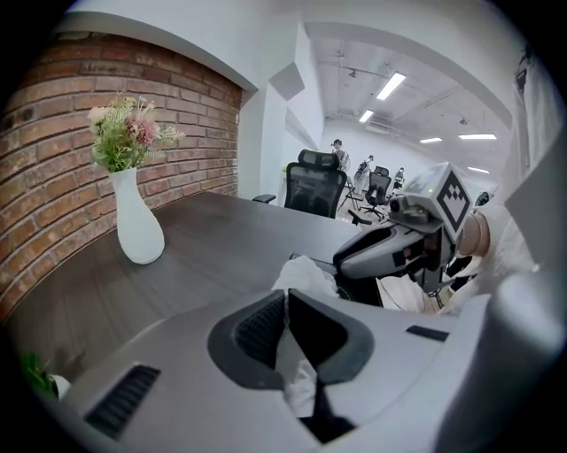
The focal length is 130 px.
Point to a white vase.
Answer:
(138,233)

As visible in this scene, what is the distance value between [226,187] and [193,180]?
0.279 m

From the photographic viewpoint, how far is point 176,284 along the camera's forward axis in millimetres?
203

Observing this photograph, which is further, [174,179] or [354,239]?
[174,179]

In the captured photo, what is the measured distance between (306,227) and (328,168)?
875 millimetres

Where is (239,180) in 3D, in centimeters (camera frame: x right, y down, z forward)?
(-33.0, -36.2, 96.3)

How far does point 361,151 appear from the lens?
401.6cm

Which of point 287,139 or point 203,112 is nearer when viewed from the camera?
point 203,112

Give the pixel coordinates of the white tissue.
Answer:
(305, 276)

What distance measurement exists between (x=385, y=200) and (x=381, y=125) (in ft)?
11.363

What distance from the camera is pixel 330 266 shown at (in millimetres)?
167

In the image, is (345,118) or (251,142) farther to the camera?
(345,118)

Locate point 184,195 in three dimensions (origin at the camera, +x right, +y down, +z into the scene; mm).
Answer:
(-496, -164, 579)

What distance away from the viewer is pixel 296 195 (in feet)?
3.693

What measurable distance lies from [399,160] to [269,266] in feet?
19.883

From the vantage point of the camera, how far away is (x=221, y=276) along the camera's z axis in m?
0.242

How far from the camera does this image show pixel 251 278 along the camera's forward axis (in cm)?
25.1

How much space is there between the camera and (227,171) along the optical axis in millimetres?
836

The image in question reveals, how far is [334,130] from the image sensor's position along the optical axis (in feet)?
13.337

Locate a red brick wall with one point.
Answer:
(53, 176)
